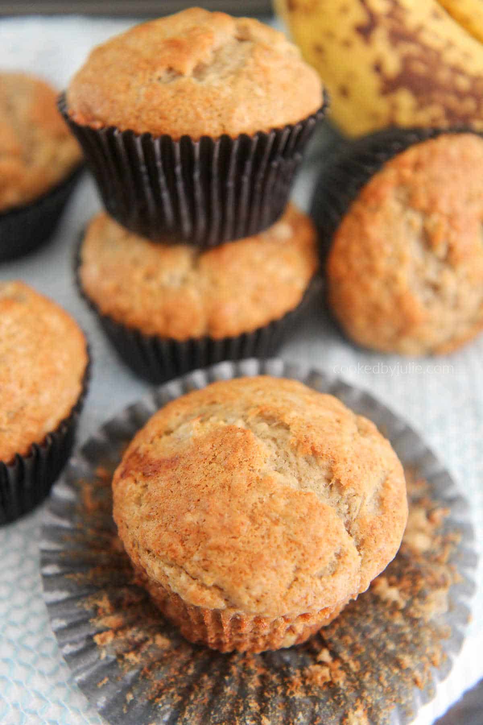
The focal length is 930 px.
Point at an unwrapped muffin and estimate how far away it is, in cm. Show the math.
Location: (258, 511)
Edge pixels: (118, 533), (403, 485)
Apparent span = sqrt((403 - 118)**2 + (533 - 485)**2) = 289 px
Real span ~ 6.8 cm
Depth = focal length * real span / apparent span = 930 * 6.8 / 289 = 21.9 cm
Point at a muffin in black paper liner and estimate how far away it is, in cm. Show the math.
Location: (195, 178)
Edge pixels: (95, 178), (293, 178)
Apparent span = 293 - 95 = 198 px
Real span ~ 5.8 cm
Depth = focal length * real span / apparent span = 930 * 5.8 / 198 = 27.2 cm
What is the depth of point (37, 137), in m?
0.327
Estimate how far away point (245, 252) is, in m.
0.291
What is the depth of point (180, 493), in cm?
21.7
